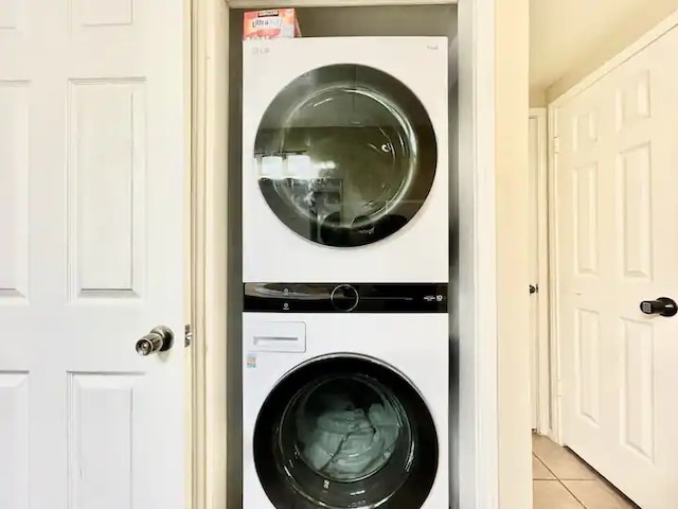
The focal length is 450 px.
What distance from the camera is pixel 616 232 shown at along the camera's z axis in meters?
2.21

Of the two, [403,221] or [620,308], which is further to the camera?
[620,308]

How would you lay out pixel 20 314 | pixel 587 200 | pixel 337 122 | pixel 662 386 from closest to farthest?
pixel 20 314 → pixel 337 122 → pixel 662 386 → pixel 587 200

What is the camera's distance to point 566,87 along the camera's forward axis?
2.72 m

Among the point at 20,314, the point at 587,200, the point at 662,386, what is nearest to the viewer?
the point at 20,314

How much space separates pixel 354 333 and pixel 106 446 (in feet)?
2.49

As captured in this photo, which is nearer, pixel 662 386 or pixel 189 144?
pixel 189 144

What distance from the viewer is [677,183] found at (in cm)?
180

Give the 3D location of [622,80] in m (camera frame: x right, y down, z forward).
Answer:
(1.35, -0.83, 2.16)

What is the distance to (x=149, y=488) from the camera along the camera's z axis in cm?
120

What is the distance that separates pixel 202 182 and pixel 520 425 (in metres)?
1.19

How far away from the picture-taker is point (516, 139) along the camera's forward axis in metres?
1.34

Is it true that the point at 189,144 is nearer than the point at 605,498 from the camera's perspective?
Yes

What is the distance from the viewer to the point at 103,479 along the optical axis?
1219 millimetres

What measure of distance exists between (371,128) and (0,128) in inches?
41.6

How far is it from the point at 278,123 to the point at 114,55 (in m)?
0.49

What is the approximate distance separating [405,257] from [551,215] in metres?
1.78

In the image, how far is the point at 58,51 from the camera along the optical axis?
4.05 ft

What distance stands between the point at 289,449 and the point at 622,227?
1.83 metres

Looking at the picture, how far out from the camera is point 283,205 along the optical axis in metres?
1.44

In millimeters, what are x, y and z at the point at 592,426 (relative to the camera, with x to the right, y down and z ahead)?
(1341, 910, 2393)

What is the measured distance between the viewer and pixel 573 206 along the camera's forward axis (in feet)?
8.55

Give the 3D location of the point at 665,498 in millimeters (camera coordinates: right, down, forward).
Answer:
(1335, 998, 1850)
